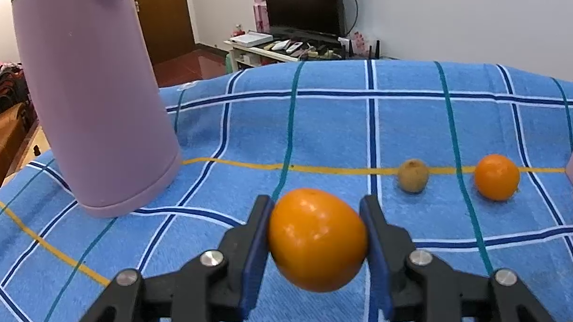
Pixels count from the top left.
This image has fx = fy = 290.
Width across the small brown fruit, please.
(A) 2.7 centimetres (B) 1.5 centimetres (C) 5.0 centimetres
A
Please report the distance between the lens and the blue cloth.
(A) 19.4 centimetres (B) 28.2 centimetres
B
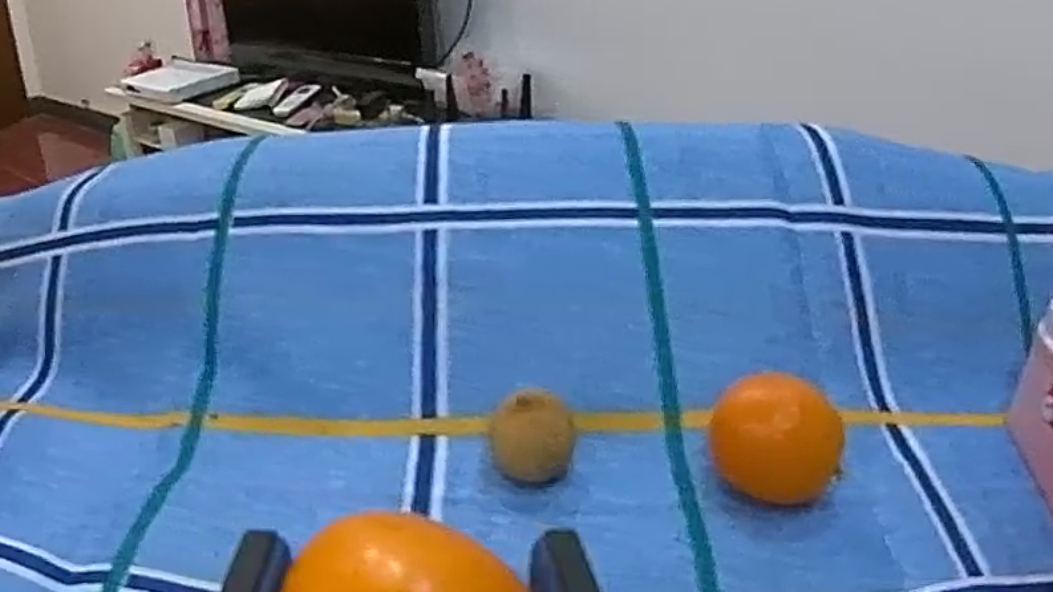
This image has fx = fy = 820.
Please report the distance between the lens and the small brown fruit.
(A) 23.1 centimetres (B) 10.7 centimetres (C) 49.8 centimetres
A
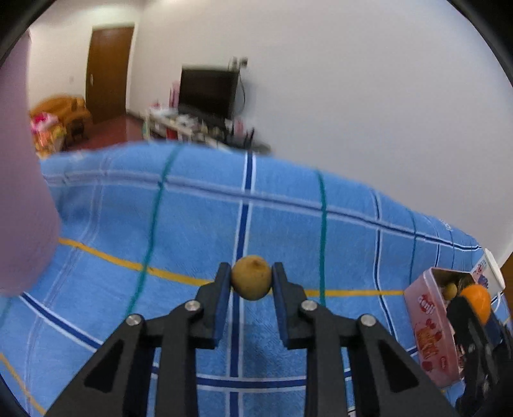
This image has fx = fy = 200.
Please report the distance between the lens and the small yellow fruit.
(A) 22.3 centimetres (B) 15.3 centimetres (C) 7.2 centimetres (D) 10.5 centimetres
D
